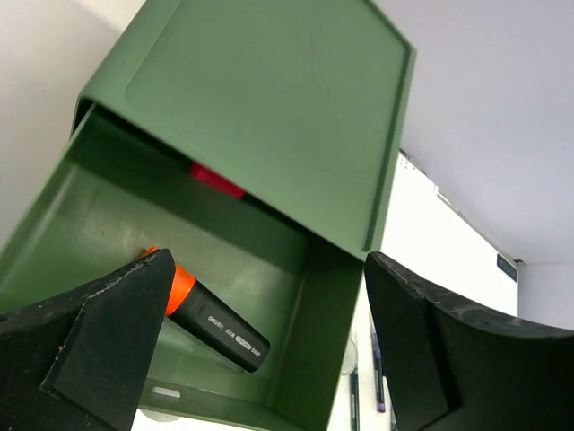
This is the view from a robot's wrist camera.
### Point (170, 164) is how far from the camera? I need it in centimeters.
It's roughly 22.5 cm from the lens.

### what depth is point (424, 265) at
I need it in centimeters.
Somewhere near 63.6 cm.

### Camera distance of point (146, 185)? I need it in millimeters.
It's about 215 mm away.

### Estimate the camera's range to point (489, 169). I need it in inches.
Its depth is about 25.4 in.

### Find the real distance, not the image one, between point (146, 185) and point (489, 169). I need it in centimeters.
It comes to 63.8 cm.

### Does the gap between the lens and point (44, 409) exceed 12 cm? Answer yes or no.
no

